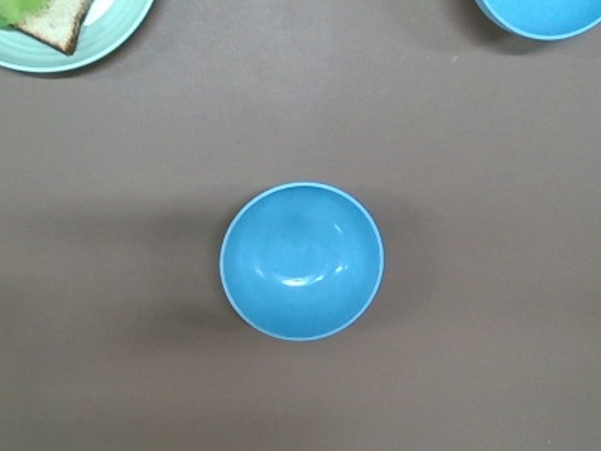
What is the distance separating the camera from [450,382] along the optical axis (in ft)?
1.874

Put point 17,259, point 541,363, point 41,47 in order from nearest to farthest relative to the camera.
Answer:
point 41,47 < point 17,259 < point 541,363

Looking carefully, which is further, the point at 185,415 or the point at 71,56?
the point at 185,415

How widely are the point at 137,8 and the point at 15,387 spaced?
0.355 metres

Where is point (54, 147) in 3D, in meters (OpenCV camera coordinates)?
(-0.206, -0.065, 0.480)

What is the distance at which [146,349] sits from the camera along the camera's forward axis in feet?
1.729

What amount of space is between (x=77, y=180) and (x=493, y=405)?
452mm

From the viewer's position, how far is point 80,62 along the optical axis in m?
0.454

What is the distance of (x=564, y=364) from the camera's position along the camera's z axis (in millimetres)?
582

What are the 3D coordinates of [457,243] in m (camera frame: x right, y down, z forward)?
(0.144, 0.017, 0.541)

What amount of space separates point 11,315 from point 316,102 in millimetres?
330

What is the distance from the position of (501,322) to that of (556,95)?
0.700ft

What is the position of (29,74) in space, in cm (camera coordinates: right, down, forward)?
(-22.1, -12.3, 46.6)

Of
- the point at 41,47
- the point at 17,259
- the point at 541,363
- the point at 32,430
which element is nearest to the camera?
the point at 41,47

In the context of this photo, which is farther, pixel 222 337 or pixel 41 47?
pixel 222 337

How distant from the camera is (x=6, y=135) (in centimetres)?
47.3

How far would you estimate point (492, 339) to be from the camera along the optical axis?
1.858 ft

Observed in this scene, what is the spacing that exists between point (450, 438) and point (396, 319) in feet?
0.475

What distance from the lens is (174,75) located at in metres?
0.480

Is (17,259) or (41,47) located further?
(17,259)

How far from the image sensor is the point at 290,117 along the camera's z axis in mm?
499

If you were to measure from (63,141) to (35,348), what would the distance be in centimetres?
19.1

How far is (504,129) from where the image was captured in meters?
0.524
